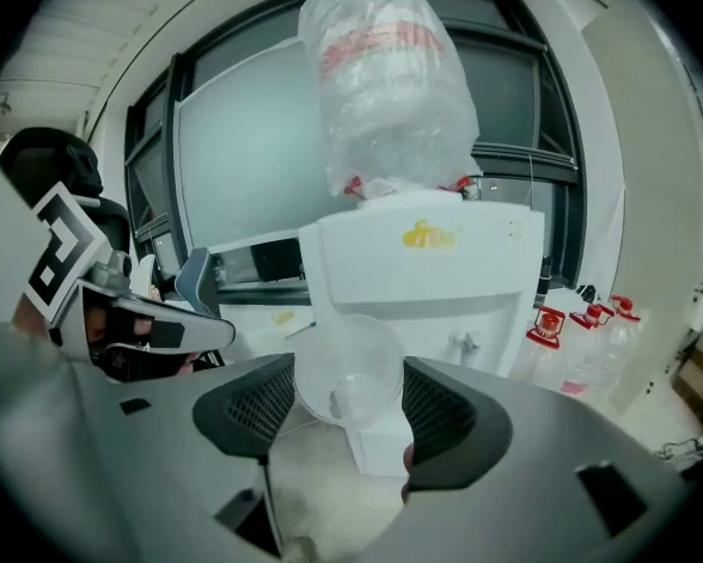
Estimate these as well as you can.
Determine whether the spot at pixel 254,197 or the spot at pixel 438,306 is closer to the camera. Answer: the spot at pixel 438,306
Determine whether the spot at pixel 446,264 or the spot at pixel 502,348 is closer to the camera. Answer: the spot at pixel 446,264
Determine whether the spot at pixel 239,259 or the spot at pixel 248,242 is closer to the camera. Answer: the spot at pixel 248,242
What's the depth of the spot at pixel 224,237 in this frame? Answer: 101.5 cm
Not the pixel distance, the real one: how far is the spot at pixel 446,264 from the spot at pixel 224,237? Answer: 128.2 cm
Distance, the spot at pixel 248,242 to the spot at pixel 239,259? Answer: 42.3 cm
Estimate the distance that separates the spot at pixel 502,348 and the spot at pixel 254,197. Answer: 117.7 cm
